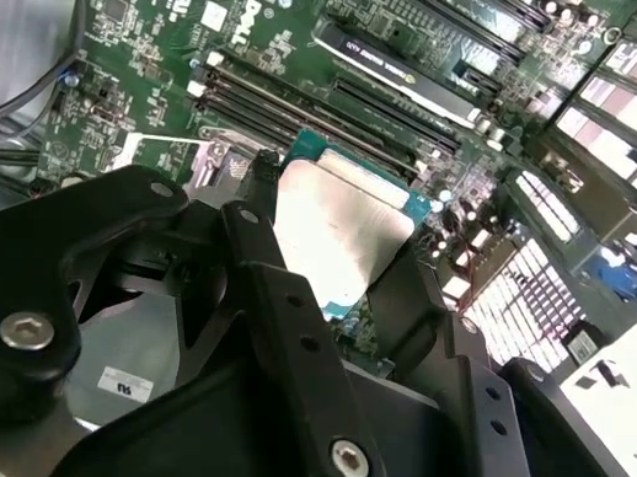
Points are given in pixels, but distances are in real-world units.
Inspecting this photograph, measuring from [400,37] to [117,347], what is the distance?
0.254 meters

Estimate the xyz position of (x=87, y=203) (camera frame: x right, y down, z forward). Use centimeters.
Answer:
(-4.2, -0.6, 8.8)

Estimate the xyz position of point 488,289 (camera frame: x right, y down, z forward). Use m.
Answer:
(0.114, 0.034, 0.331)

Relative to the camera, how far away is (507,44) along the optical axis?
28.9cm

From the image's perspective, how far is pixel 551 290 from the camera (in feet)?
0.905

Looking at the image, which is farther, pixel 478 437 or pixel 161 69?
pixel 161 69

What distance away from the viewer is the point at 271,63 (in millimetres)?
295

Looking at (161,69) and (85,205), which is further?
(161,69)

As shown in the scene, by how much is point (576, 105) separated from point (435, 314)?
0.778ft

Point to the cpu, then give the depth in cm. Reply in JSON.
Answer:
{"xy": [338, 224], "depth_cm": 14.4}

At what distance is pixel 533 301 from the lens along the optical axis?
0.285 meters

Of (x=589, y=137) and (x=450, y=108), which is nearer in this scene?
(x=450, y=108)

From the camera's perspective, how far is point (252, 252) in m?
0.095

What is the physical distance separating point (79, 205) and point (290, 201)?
0.210 ft

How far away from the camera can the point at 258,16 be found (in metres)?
0.283

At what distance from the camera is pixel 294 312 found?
8.1 centimetres

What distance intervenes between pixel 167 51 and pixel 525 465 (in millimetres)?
288

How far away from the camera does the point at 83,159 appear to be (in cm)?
32.7
